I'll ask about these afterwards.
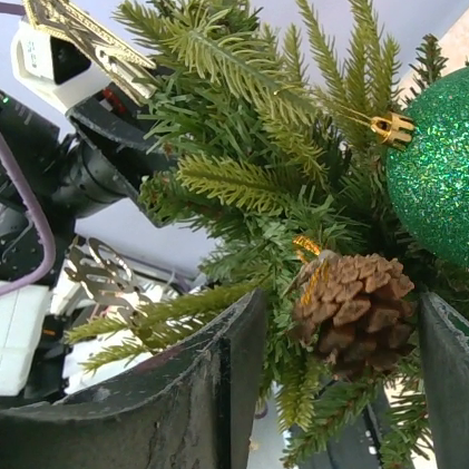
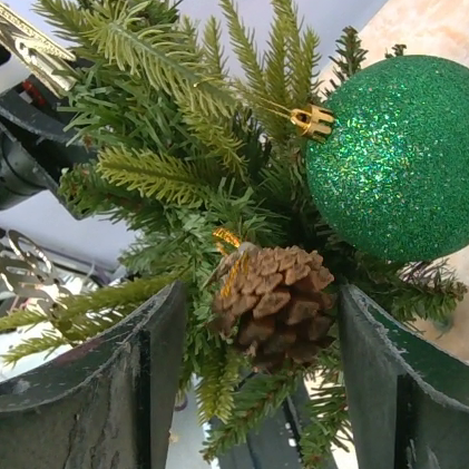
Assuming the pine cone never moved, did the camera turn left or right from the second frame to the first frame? left
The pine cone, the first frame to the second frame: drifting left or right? left
